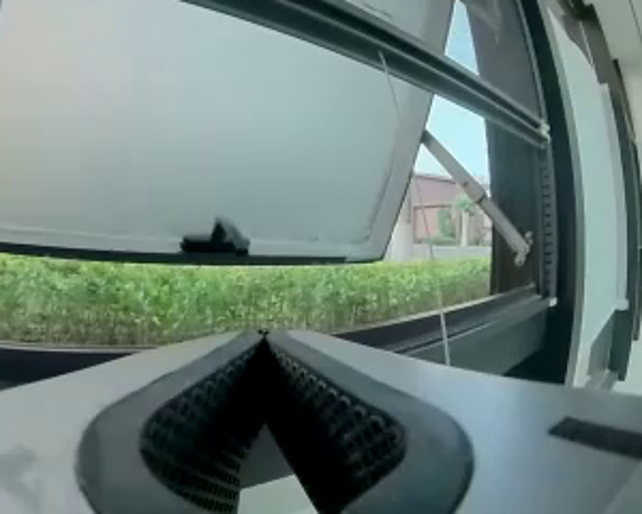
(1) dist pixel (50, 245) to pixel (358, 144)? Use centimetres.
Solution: 56.5 cm
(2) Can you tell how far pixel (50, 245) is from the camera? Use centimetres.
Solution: 37.4 cm
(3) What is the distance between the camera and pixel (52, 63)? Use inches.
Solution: 10.8 in
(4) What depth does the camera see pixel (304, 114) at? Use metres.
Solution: 0.519 m
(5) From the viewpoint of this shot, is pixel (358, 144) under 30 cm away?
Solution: no
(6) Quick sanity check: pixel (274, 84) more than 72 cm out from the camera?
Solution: no
